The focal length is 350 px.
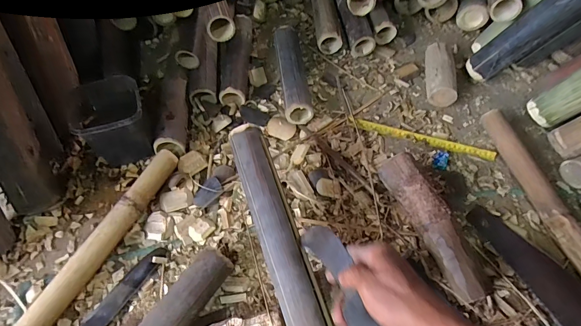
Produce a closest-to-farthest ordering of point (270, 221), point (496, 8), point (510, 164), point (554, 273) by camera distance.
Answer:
point (270, 221), point (554, 273), point (510, 164), point (496, 8)

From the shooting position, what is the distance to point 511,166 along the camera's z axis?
642mm

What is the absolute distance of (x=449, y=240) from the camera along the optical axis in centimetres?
52.0

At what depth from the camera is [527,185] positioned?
0.608 metres

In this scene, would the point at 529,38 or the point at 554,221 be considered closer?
the point at 554,221

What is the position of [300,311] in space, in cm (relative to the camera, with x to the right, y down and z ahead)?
(1.3, 18.6, 43.1)

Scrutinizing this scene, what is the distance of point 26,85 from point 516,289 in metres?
0.861

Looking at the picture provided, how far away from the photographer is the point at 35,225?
57.8cm

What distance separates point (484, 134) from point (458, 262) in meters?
0.323

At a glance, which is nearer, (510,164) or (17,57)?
(17,57)

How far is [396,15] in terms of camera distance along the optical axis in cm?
92.3

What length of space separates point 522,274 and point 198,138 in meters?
0.614

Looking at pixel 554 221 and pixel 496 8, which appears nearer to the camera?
pixel 554 221

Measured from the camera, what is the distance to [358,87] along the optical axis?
0.780 metres

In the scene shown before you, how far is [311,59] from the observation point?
0.822m

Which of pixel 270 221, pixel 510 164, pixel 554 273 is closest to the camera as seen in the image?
pixel 270 221

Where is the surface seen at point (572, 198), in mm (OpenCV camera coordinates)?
(506, 63, 621)

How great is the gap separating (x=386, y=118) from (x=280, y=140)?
23.1cm

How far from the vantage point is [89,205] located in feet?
2.014

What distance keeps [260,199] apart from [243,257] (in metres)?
0.127

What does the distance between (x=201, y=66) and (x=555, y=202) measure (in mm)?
696

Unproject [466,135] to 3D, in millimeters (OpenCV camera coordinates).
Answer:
(361, -57, 710)

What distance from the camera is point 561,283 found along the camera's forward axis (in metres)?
0.526
